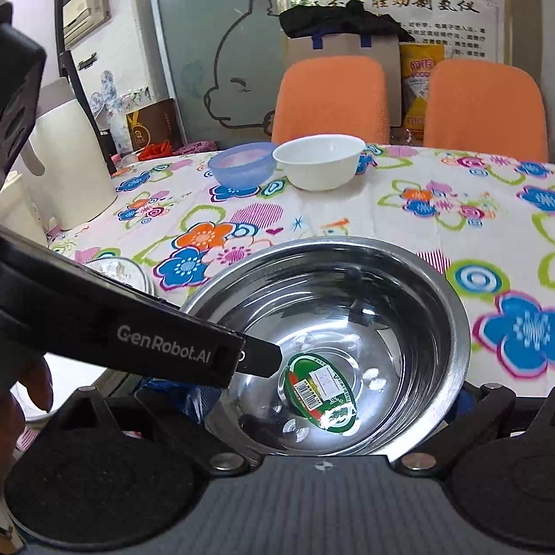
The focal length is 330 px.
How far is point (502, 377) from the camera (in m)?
0.181
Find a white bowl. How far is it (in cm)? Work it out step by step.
Position in the image: (319, 167)
Opposite edges: (282, 168), (359, 157)
Size in the image = sqrt((359 - 282)^2 + (168 - 157)^2) = 78 px
Physical size ≈ 9.0 cm
Distance = focal length * physical size / size in the image = 330 * 9.0 / 78 = 38.1 cm
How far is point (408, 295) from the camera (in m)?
0.150
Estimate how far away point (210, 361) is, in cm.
9.1
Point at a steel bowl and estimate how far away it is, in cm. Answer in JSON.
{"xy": [363, 306], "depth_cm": 16.7}
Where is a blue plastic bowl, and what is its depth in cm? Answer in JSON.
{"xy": [241, 167], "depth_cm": 38.2}
